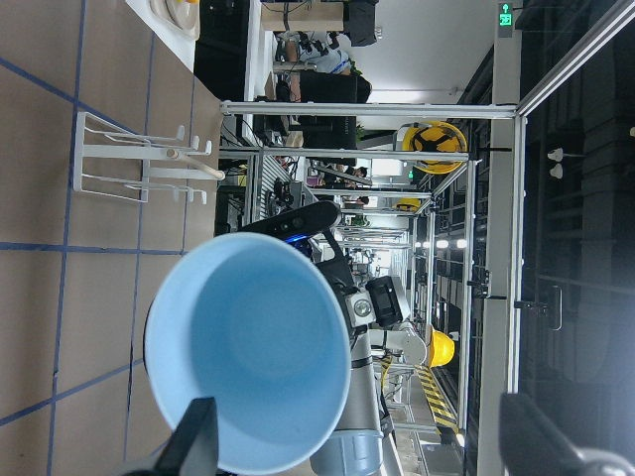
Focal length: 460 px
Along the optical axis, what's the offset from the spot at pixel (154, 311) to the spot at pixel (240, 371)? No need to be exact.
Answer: about 39 millimeters
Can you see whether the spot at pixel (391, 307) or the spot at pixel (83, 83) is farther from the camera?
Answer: the spot at pixel (83, 83)
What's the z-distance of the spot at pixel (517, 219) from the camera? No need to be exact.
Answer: about 1406 millimeters
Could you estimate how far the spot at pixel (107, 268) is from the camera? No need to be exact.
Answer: about 866 millimeters
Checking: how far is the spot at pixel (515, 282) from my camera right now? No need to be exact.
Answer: about 1439 millimeters
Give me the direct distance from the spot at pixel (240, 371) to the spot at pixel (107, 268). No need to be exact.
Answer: about 747 millimeters
